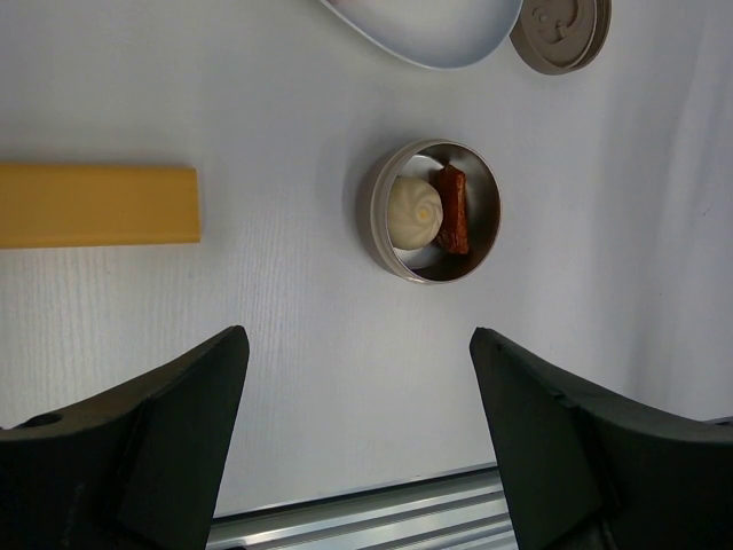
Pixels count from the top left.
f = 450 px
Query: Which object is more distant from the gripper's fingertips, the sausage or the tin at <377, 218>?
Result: The sausage.
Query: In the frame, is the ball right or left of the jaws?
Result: Right.
